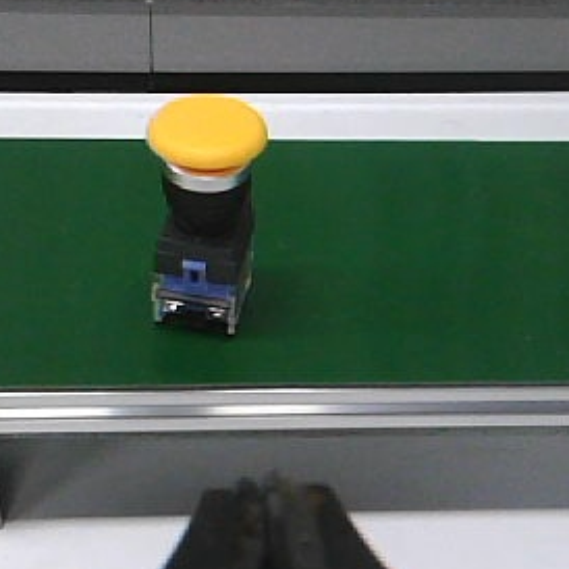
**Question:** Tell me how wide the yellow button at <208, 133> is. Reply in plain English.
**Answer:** Side to side, the width of the yellow button at <208, 133> is about 4 cm.

